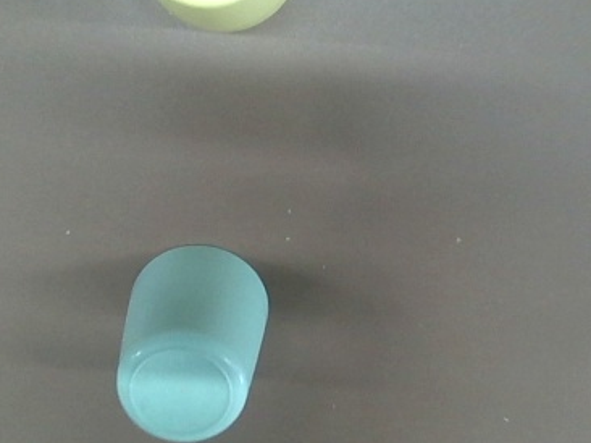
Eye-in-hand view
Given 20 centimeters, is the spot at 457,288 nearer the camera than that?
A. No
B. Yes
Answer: A
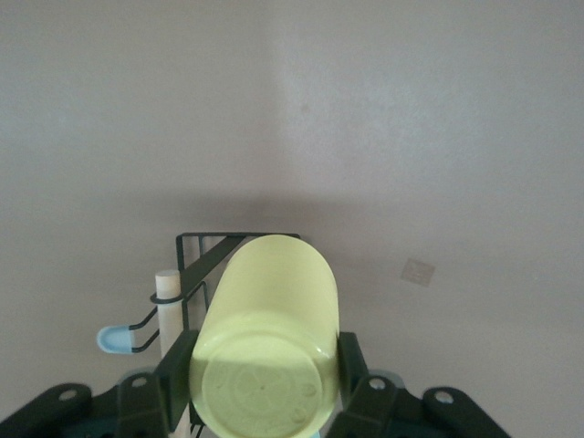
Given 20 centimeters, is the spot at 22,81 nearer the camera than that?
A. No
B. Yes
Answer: A
